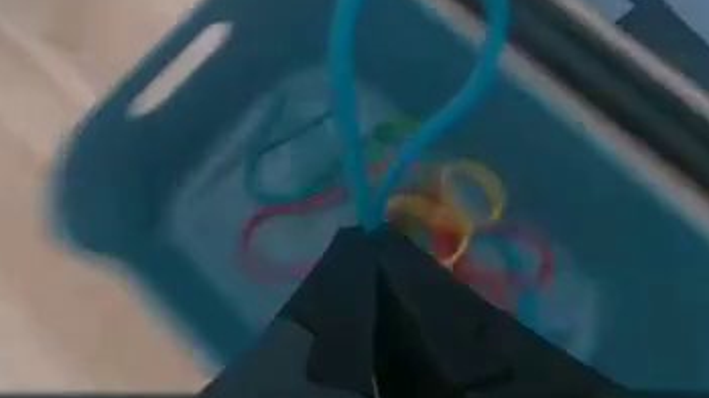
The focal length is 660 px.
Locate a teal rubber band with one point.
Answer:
(409, 61)

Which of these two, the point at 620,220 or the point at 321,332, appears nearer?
the point at 321,332

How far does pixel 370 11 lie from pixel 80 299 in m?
0.172

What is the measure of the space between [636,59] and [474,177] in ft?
0.296

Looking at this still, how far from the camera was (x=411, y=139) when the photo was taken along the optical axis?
0.281m

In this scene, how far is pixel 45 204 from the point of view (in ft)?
0.935

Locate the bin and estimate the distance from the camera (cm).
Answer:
(659, 303), 24.3 cm

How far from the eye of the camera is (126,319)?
0.276 meters

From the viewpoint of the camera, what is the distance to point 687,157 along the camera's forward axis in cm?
28.4

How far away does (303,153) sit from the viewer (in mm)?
286

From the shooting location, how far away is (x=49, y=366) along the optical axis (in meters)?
0.272

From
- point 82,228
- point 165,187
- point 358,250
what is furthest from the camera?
point 165,187

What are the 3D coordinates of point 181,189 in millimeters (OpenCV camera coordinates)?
(-75, -4, 281)

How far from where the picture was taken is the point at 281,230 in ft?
0.917

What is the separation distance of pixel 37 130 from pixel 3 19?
0.205 ft

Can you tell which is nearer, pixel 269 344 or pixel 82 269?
pixel 269 344

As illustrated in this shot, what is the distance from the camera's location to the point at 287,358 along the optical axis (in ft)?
0.212

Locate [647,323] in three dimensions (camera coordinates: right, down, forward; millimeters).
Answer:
(102, 43, 245)
